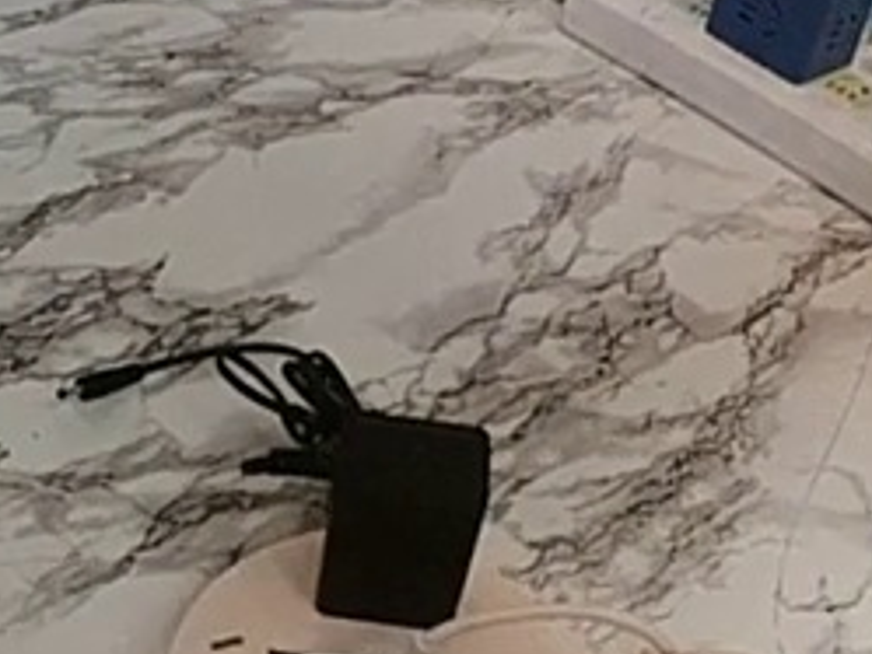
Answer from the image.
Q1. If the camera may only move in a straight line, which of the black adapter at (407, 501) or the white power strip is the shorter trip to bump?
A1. the black adapter

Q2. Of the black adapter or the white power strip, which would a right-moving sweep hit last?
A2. the white power strip

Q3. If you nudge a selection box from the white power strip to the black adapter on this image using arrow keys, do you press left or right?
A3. left

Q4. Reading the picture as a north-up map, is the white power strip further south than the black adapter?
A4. no

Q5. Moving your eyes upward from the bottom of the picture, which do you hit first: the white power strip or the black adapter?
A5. the black adapter

